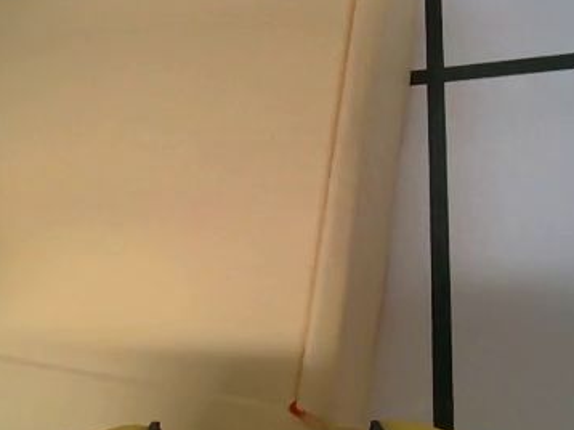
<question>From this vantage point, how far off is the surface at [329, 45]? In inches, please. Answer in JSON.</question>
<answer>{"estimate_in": 4.5}</answer>
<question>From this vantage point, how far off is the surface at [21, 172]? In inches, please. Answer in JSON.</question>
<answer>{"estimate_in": 5.1}</answer>
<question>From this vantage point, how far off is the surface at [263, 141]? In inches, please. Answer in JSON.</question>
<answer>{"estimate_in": 4.3}</answer>
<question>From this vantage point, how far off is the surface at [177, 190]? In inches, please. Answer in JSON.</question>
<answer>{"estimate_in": 4.5}</answer>
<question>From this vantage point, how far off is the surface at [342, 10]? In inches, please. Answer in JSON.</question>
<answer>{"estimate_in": 4.5}</answer>
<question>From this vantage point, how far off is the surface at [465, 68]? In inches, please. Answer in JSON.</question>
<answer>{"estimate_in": 5.9}</answer>
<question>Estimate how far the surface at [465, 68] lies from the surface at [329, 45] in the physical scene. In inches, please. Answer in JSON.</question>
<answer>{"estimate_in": 2.0}</answer>
